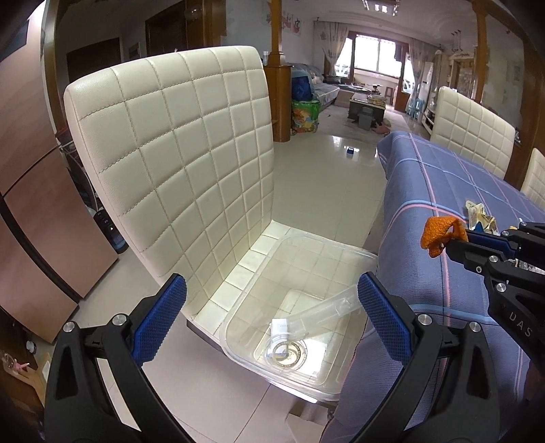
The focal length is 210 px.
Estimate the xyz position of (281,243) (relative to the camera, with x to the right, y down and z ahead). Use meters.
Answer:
(0.018, 0.045, 0.388)

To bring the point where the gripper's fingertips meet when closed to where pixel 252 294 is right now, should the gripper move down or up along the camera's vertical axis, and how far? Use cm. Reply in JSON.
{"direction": "down", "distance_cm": 8.9}

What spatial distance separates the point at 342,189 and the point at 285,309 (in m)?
1.34

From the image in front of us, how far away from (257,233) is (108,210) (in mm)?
432

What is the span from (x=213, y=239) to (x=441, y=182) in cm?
46.2

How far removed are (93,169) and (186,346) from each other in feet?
2.86

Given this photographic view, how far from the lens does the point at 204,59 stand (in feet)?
0.86

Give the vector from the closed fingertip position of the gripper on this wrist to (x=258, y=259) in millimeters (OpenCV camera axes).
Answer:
(-36, 74, 429)

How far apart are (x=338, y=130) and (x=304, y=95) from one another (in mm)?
696

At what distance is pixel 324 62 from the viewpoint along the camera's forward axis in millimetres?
4421

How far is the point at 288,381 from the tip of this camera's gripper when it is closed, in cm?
18.8

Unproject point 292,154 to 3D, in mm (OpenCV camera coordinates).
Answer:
(201, -637, 2015)

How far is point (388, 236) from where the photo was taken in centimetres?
28.3

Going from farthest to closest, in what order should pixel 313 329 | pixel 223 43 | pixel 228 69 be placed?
pixel 223 43, pixel 313 329, pixel 228 69

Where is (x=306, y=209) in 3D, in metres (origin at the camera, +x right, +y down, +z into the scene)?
(0.236, -0.067, 1.422)

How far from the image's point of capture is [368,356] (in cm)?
16.2

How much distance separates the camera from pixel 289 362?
0.34 meters

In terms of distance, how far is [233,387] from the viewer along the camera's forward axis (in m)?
0.63

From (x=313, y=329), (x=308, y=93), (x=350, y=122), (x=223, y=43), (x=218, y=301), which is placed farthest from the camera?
(x=350, y=122)

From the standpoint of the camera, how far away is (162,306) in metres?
0.08

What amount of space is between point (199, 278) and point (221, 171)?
0.710 feet

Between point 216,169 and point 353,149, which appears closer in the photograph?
point 216,169

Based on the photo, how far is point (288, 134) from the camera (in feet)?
7.42

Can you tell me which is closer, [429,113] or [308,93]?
[308,93]

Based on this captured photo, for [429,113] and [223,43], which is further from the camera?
[429,113]

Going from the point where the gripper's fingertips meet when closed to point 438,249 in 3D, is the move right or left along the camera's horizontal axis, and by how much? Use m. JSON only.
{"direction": "right", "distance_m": 0.118}

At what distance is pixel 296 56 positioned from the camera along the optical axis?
3.56 m
